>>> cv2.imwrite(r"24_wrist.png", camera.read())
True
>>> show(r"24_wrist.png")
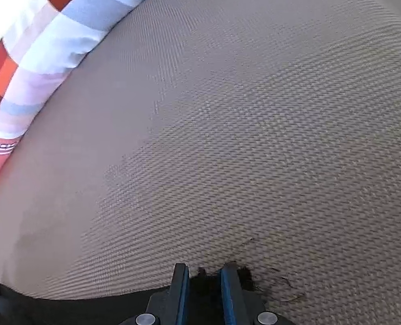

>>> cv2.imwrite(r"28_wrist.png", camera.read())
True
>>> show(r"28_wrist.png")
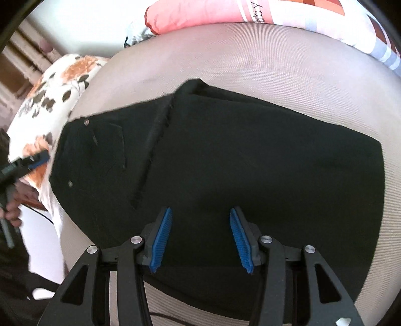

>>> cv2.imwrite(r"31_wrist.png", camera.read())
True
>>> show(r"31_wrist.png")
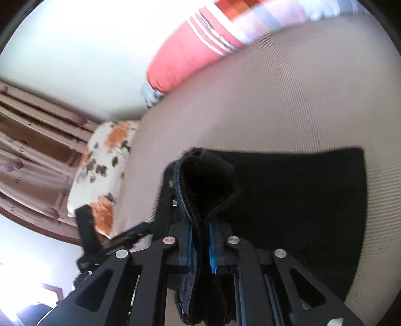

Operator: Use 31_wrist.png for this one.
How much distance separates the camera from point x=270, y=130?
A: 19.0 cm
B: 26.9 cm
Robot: A
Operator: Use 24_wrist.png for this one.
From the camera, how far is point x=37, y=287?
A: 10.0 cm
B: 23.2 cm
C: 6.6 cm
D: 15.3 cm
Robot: B
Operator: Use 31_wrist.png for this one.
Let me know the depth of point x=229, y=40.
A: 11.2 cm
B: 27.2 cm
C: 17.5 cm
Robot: B
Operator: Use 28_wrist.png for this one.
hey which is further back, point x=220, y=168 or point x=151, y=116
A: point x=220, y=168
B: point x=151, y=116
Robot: B
